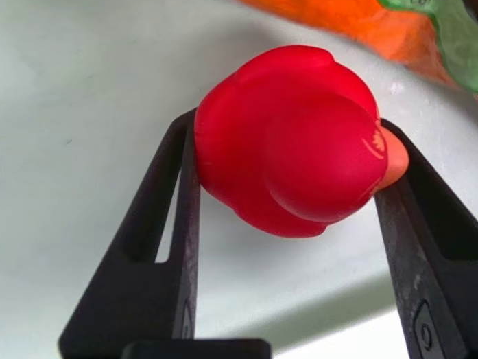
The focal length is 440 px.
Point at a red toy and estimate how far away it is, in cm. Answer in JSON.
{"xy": [297, 153], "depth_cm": 10.0}
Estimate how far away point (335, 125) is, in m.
0.10
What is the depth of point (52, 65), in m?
0.14
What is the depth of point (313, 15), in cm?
10.5
